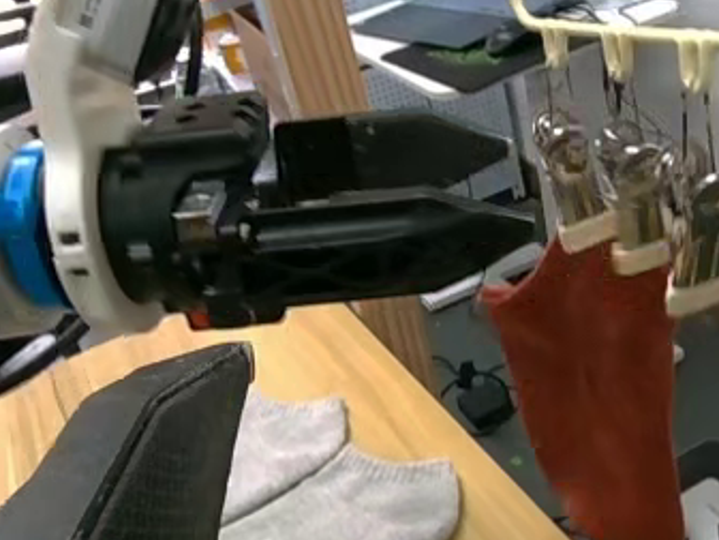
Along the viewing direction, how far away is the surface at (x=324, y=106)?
The surface at (x=324, y=106) is at a depth of 554 millimetres.
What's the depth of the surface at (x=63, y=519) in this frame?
In camera coordinates, the surface at (x=63, y=519) has a depth of 69 millimetres.
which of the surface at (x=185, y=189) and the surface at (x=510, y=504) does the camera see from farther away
Comparing the surface at (x=185, y=189) with the surface at (x=510, y=504), the object at greater depth is the surface at (x=510, y=504).
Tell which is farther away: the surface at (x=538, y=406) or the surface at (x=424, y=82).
Of the surface at (x=538, y=406) and the surface at (x=424, y=82), the one farther from the camera is the surface at (x=424, y=82).
